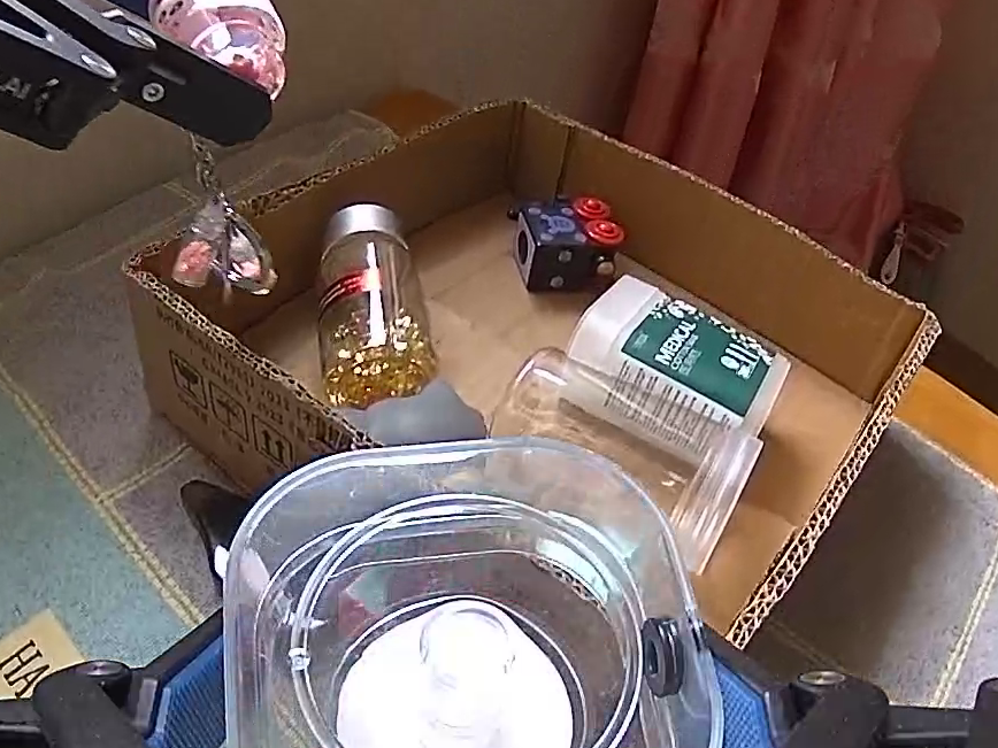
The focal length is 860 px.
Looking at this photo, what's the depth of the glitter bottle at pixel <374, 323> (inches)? Approx. 12.8 inches.
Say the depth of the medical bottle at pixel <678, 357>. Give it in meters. Approx. 0.325 meters.
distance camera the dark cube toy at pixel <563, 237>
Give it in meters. Approx. 0.406 meters.
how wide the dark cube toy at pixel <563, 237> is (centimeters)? Approx. 5.3 centimeters.
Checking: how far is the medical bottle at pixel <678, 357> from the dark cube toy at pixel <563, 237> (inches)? Approx. 4.3 inches.
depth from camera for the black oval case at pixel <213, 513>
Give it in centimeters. Approx. 31.3 centimeters.
